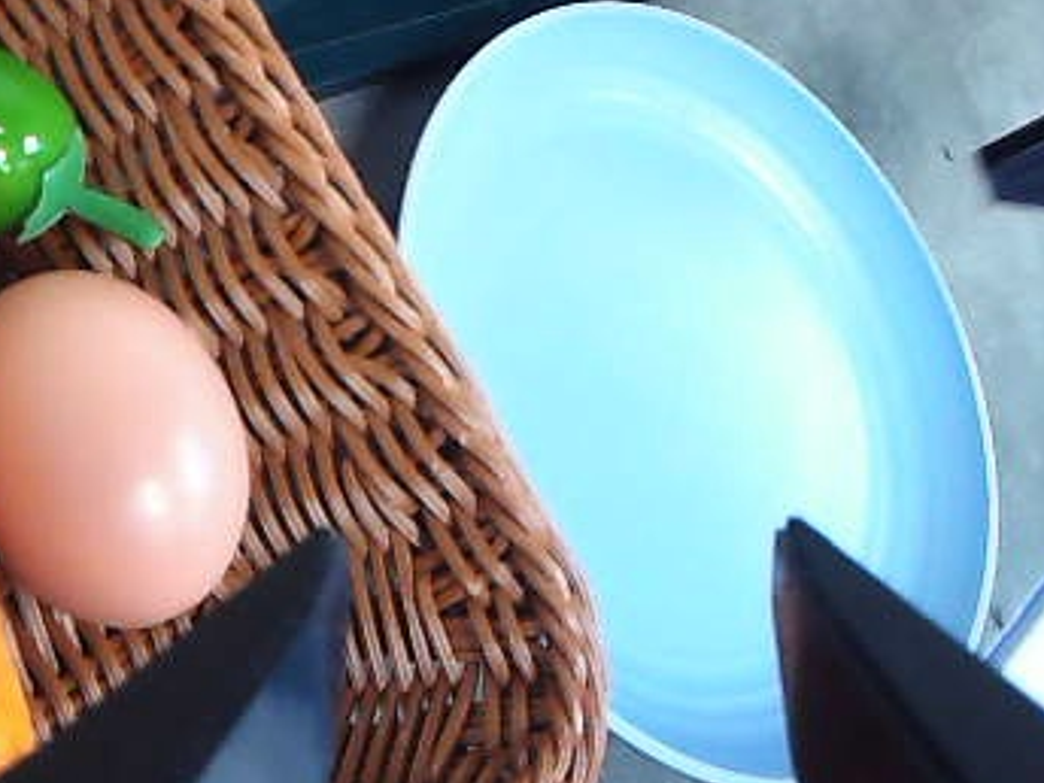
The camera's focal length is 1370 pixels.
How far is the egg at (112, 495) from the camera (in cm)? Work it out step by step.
Physical size ≈ 6.0 cm
Edge pixels: (38, 273), (156, 624)
Apparent size = sqrt((156 - 38)^2 + (624 - 273)^2) = 370 px
Depth = focal length * physical size / apparent size = 1370 * 6.0 / 370 = 22.2 cm
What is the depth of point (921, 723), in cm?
8.9
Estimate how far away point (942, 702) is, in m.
0.092
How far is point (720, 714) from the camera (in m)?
0.333
